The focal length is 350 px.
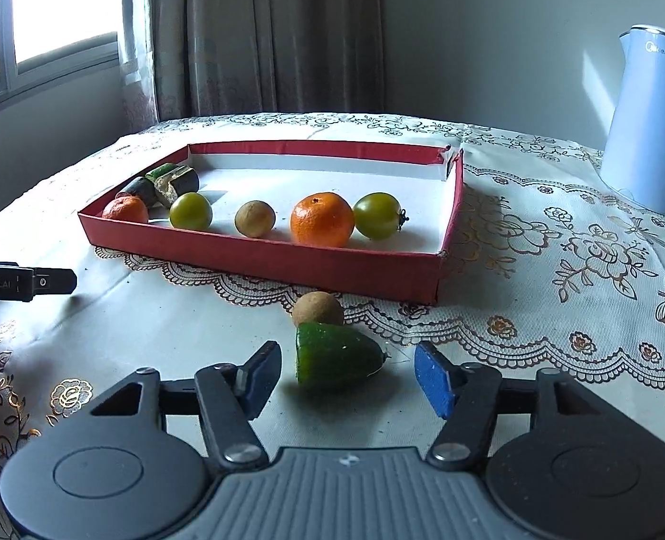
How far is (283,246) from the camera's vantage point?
19.8cm

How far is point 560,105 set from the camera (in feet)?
2.565

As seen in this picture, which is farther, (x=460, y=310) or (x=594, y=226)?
(x=594, y=226)

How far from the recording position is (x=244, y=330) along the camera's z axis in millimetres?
194

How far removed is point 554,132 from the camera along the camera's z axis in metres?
0.835

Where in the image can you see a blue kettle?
[656,123]

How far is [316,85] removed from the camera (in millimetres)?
1067

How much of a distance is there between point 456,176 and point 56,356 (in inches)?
12.91

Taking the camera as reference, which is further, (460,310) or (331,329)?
(460,310)

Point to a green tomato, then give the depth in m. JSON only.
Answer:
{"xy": [378, 214], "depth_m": 0.238}

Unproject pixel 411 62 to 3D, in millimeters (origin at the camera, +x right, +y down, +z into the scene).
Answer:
(275, -740, 1096)

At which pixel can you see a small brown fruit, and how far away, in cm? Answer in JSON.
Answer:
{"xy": [255, 218], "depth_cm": 25.3}

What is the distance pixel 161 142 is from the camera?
0.564m

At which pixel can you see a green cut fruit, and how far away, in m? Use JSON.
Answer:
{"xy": [337, 356], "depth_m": 0.147}

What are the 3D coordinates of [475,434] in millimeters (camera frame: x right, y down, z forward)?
(28, 33, 61)

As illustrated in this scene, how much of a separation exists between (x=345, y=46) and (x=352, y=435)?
1.263 m

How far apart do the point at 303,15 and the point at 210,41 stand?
1.035 ft

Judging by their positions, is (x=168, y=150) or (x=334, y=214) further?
(x=168, y=150)

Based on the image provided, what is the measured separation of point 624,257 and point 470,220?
14.1 cm

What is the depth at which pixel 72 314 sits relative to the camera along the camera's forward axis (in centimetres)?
20.3

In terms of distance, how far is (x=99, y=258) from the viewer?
264 mm
